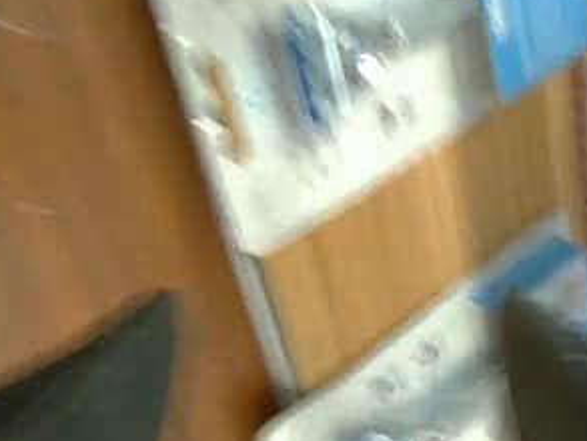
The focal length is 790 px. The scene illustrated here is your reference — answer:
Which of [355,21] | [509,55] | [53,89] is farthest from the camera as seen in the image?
[509,55]

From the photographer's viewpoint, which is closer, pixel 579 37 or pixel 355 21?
pixel 355 21

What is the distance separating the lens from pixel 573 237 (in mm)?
409

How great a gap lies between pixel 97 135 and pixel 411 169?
0.427 feet

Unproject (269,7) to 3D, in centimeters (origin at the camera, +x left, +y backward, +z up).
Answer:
(0.8, -25.9, 7.0)

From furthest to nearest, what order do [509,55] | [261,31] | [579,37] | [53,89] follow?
1. [579,37]
2. [509,55]
3. [261,31]
4. [53,89]

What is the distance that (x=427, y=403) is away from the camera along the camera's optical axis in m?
0.351

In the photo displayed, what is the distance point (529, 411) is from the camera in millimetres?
124

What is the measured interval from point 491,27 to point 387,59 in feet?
0.145

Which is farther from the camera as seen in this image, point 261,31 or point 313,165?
point 313,165

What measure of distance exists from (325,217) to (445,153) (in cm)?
6.9

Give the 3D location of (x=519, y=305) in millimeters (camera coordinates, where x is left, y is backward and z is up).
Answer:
(-39, -135, -15)

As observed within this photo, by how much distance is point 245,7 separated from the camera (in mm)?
253

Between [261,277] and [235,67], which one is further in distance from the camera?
[261,277]

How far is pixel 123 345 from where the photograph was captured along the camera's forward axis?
0.116m

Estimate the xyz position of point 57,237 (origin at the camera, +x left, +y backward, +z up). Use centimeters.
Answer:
(7.3, -24.9, -0.5)

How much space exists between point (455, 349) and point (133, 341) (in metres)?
0.260

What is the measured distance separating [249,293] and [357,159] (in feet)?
0.212

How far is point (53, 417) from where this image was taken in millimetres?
89

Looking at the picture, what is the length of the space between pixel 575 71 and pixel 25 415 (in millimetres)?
346

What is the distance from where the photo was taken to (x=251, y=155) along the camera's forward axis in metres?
0.267

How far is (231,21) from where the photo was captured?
9.90 inches

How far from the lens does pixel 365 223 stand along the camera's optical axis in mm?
310
